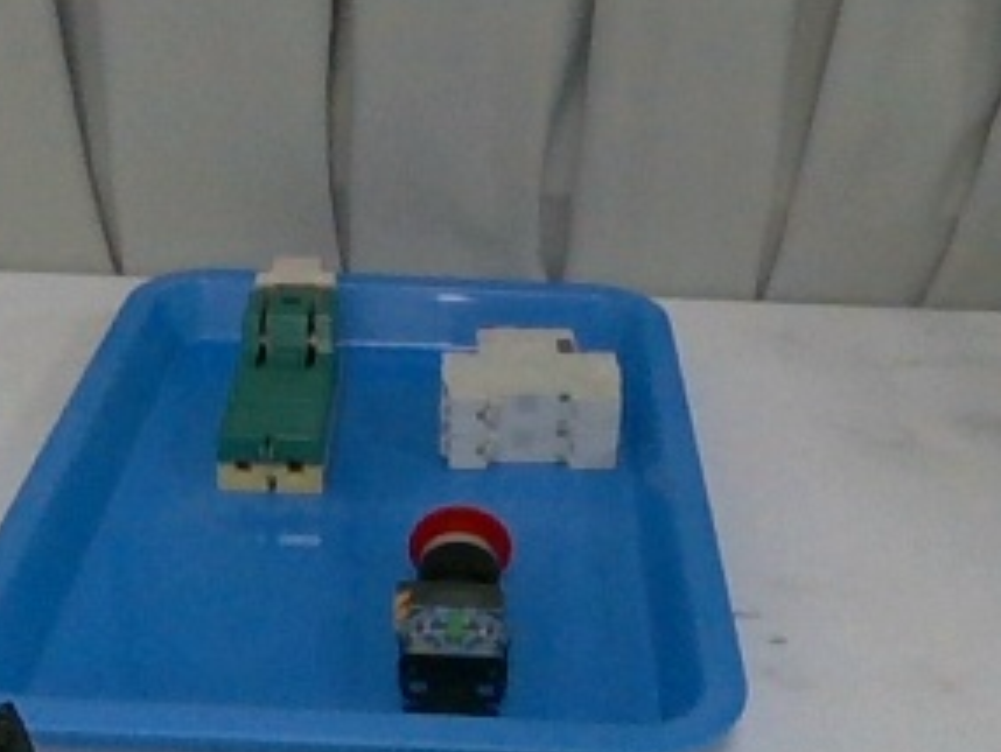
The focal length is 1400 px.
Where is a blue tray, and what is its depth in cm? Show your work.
Pixel: (152, 610)
Edge pixels: (15, 503), (711, 535)
Apparent span = √((711 − 15)² + (535 − 503)²) = 697 px
True span ≈ 26.0 cm
Distance = focal length × true span / apparent span = 1400 × 26.0 / 697 = 52.2 cm
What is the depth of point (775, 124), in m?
0.684
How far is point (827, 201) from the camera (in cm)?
70.7
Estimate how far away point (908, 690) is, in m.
0.495
